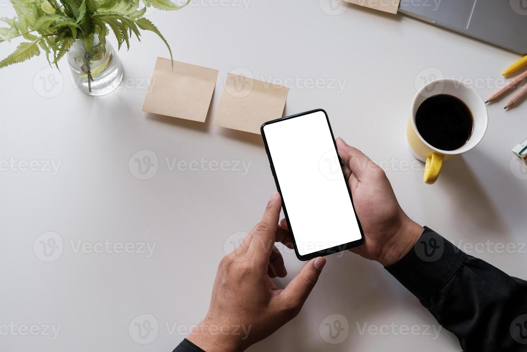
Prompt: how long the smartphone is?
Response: 16.1 centimetres

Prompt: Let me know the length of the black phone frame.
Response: 16.1 centimetres

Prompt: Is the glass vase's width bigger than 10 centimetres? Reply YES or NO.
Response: NO

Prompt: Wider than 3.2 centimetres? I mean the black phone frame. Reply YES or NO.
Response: YES

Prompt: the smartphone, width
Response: 7.6 centimetres

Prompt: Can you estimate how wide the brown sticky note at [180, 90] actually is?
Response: 8.2 centimetres

